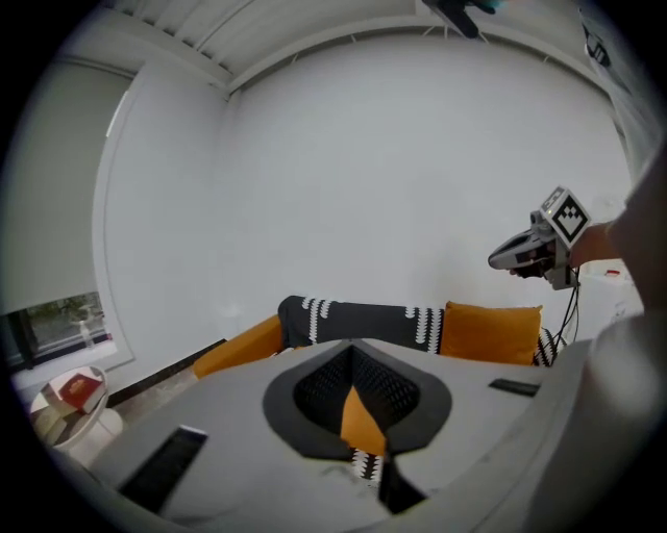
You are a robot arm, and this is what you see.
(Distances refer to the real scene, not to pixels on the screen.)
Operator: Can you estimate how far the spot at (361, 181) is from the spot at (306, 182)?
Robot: The distance from the spot at (306, 182) to the spot at (361, 181) is 33 cm.
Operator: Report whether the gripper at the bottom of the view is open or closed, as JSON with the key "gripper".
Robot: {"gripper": "open"}
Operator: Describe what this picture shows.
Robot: A fisheye view over a grey gripper shows an orange sofa with a black-and-white patterned throw and an orange pillow against a white wall, with a small round table by a window on the left and another hand-held device with a square marker on the right.
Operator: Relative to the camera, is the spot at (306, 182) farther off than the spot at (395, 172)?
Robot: Yep.
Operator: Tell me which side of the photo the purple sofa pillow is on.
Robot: The pillow is orange, not purple; it's right of centre.
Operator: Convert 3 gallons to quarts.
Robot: 12 quarts
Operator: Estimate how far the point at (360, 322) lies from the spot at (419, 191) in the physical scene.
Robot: The distance of the spot at (419, 191) from the point at (360, 322) is about 73 cm.
